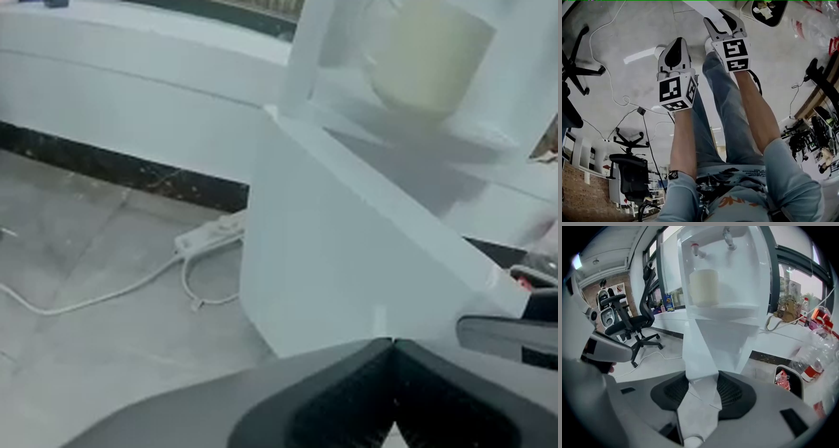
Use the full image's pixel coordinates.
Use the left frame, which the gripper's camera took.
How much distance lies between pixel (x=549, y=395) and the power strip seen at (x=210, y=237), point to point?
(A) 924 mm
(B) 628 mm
B

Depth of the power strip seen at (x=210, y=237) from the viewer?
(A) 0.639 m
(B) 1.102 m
A

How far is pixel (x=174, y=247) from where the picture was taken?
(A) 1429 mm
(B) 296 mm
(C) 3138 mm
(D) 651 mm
D

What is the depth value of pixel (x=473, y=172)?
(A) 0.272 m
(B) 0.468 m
A

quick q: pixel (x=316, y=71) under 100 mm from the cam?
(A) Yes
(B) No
B

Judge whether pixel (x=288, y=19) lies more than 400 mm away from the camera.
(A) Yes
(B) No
A

